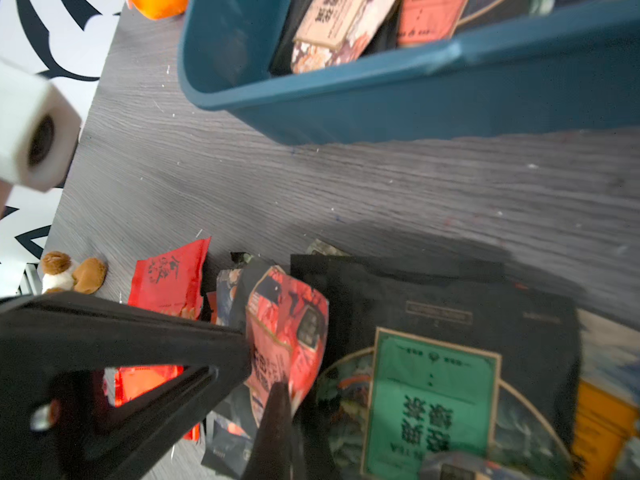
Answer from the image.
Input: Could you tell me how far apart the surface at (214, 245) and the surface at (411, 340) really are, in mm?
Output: 152
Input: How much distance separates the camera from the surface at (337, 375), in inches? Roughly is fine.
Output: 4
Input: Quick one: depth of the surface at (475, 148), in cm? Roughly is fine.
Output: 12
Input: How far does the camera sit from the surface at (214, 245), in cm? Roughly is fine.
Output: 19
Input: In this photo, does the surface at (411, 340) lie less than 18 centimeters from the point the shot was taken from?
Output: yes
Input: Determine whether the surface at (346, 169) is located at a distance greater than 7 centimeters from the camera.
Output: yes
